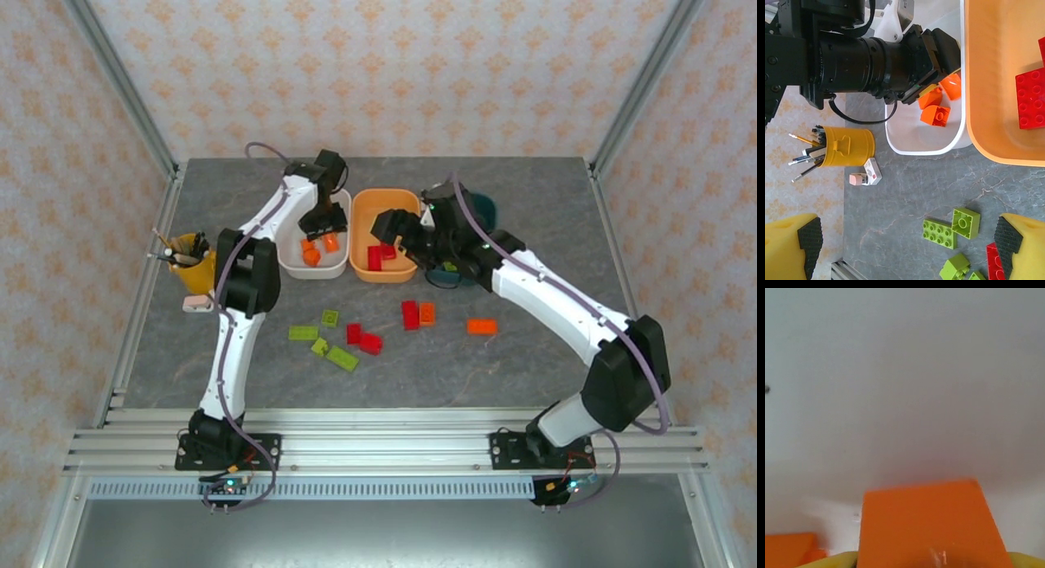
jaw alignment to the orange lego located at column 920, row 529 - 0.003 meters left / 0.017 meters up
